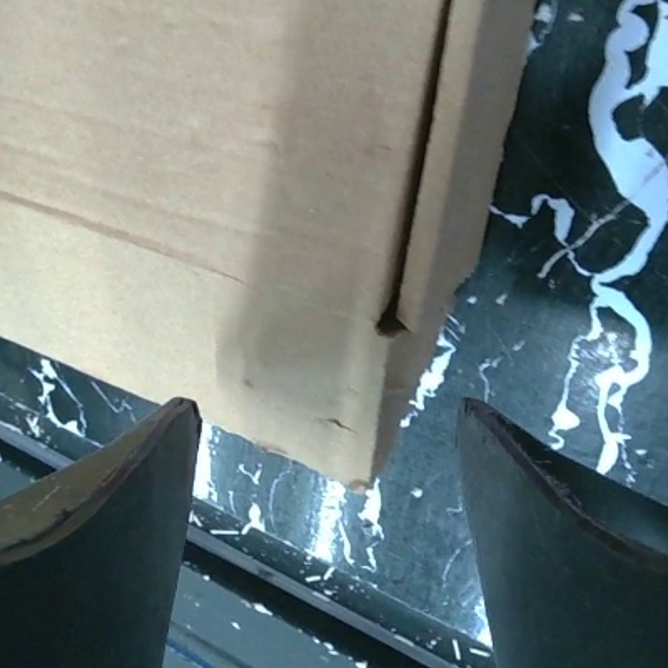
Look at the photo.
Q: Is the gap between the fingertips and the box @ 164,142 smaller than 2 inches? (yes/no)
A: No
